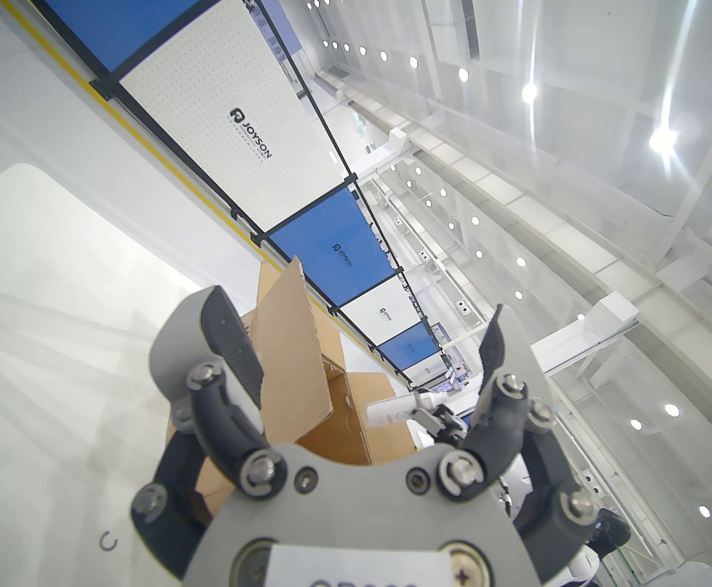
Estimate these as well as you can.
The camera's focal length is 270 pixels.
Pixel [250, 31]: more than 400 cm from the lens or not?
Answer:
No
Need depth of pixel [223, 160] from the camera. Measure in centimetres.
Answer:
Close to 209.2 cm.
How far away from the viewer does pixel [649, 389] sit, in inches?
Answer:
254.0 in, roughly.
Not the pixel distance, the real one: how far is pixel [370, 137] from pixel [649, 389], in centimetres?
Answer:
About 1168.8 cm.
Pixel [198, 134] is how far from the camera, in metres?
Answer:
Roughly 1.927 m.
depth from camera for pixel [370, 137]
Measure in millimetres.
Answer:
The depth is 9766 mm.
